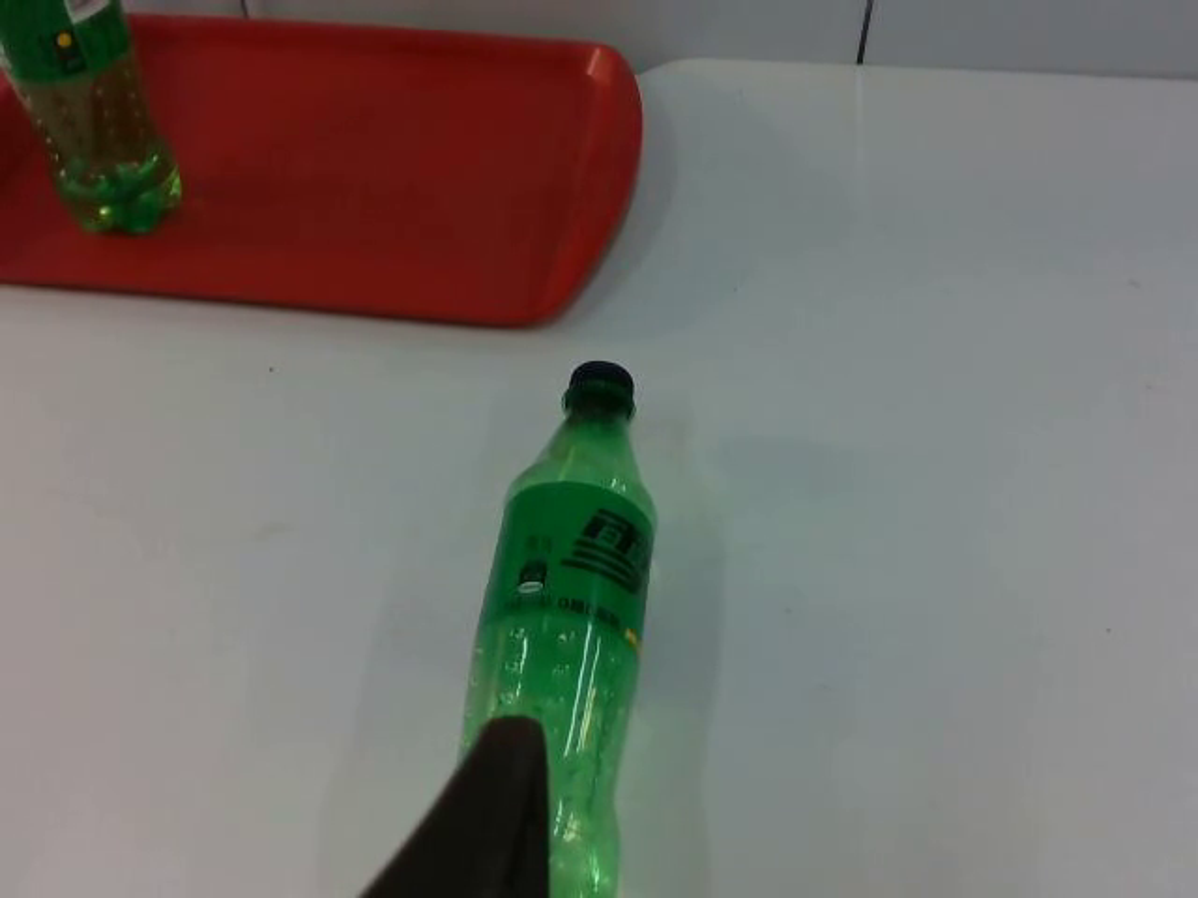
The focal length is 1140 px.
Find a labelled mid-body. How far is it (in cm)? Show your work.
Position in the image: (584, 543)
Edge pixels: (477, 619), (641, 635)
Apparent size = sqrt((641 - 477)**2 + (635 - 619)**2) = 165 px
True size ~ 5.9 cm
Depth = focal length * true size / apparent size = 1140 * 5.9 / 165 = 40.8 cm
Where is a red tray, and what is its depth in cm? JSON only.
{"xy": [414, 188], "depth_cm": 64.2}
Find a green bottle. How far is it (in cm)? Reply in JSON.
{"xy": [571, 620], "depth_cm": 39.0}
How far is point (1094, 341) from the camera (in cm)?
56.0
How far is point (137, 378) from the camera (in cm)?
55.1
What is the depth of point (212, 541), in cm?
48.7
